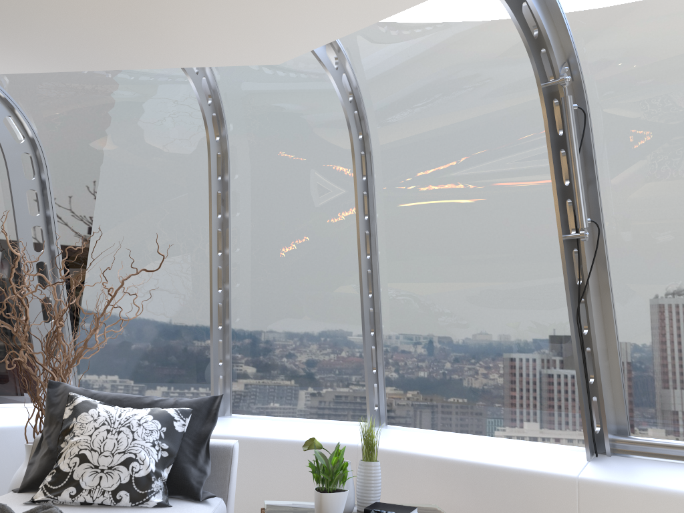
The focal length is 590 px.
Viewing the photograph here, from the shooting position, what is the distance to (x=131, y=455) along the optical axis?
9.40 feet

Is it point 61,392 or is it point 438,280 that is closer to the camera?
point 61,392

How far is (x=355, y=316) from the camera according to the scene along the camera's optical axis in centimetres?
469

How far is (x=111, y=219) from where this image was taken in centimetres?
492

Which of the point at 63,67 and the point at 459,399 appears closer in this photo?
the point at 63,67

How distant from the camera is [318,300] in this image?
4726mm

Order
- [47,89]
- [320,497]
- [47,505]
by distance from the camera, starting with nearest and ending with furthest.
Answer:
1. [47,505]
2. [320,497]
3. [47,89]

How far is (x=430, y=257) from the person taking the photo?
4292 mm

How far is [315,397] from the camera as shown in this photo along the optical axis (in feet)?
15.8

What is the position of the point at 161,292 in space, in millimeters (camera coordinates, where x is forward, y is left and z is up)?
(4913, 1499, -296)

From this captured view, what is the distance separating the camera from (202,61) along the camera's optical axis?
353 centimetres

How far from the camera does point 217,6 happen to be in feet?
9.80

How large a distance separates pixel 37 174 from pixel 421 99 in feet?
10.6

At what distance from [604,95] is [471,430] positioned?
239 cm

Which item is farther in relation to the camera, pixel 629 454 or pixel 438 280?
pixel 438 280

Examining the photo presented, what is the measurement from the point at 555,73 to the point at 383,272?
191cm

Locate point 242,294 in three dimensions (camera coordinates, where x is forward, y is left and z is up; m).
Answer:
(4.81, 0.81, -0.31)

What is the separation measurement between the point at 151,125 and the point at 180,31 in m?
1.60

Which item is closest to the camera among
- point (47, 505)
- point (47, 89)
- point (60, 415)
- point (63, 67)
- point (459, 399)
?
point (47, 505)

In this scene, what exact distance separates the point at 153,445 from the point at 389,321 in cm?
214

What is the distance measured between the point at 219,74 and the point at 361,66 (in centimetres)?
105

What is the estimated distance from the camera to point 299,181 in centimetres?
466

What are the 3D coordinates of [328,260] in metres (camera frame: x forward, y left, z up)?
(4.68, 0.10, -0.03)
